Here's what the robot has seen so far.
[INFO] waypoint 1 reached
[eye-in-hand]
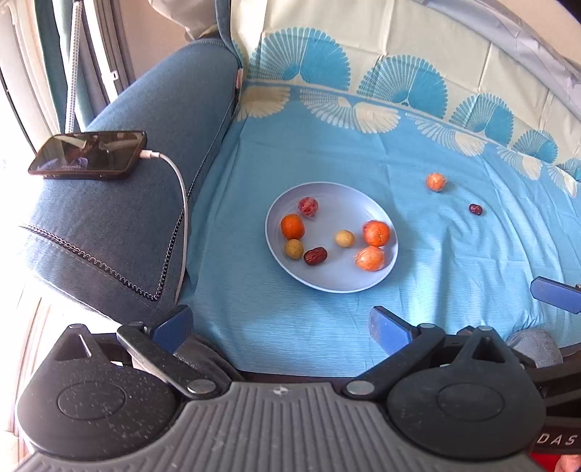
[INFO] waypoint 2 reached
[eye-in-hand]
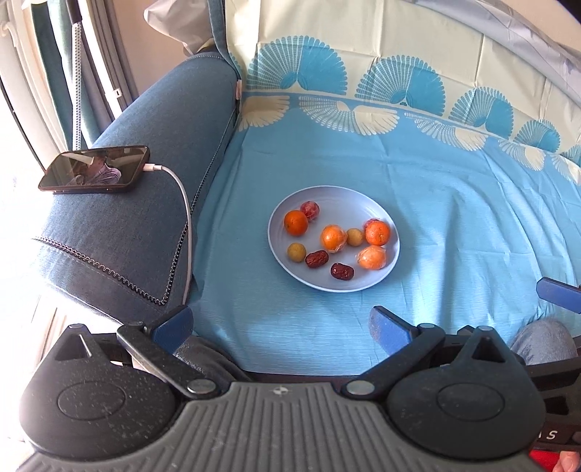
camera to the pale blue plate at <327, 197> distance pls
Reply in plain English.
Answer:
Roughly 437mm.
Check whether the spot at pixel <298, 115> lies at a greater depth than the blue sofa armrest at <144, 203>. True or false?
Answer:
True.
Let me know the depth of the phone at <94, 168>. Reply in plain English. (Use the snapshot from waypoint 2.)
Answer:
About 264mm.
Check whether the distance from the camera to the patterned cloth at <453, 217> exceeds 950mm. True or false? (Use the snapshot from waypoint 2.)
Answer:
False.
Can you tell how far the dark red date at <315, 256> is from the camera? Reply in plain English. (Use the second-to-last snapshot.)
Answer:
354mm.
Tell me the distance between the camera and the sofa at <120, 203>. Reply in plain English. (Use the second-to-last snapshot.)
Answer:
Estimated at 237mm.
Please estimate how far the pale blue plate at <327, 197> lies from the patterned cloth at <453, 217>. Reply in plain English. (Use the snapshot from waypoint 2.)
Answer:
Around 244mm.
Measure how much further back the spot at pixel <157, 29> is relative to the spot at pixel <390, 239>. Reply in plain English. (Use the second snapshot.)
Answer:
Close to 93mm.
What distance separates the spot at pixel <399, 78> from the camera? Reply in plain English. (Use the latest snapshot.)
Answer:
The spot at pixel <399, 78> sits about 567mm away.
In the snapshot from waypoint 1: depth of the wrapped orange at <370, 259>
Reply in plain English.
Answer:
I'd say 347mm.
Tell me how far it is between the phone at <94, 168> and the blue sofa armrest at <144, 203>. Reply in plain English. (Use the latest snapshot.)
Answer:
The distance is about 87mm.
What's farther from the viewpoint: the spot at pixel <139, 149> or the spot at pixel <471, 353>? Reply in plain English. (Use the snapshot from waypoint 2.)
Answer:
The spot at pixel <139, 149> is more distant.
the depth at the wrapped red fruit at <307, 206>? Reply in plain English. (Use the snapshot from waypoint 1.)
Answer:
The depth is 395mm.
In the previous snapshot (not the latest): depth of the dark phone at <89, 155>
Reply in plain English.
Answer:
I'd say 237mm.
